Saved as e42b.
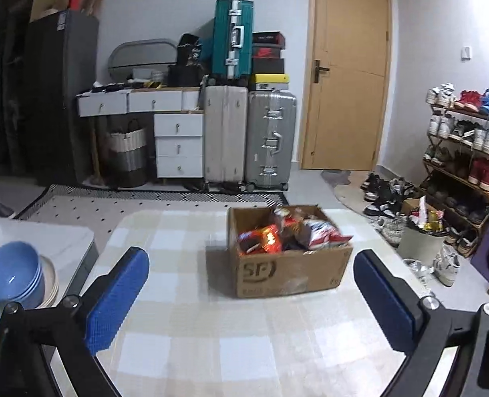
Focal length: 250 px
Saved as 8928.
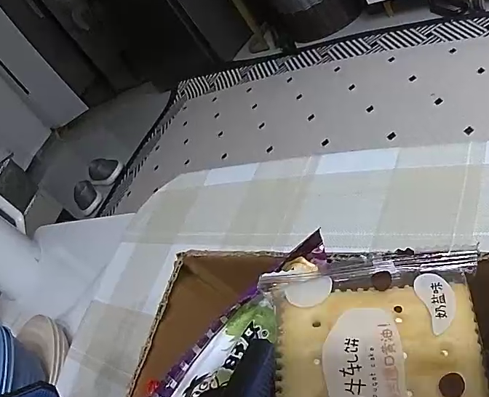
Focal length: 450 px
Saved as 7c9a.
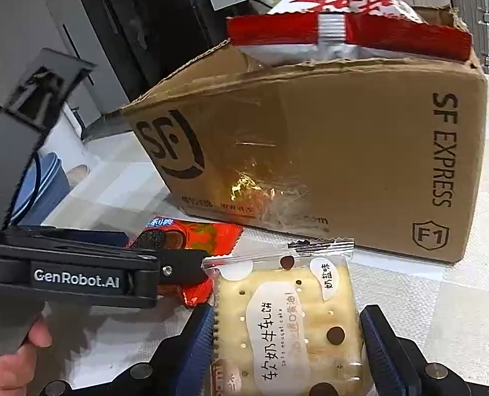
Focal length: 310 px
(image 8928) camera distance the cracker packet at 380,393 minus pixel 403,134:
-1.0 m
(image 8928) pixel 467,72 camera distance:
1.1 m
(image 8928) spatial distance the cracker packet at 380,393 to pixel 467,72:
1.3 m
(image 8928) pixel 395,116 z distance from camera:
1.2 m
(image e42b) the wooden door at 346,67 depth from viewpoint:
2.3 m
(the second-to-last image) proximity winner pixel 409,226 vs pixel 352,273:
pixel 352,273
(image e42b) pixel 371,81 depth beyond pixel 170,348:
2.0 m
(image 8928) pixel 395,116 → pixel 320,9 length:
0.7 m
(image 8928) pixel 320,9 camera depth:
1.7 m
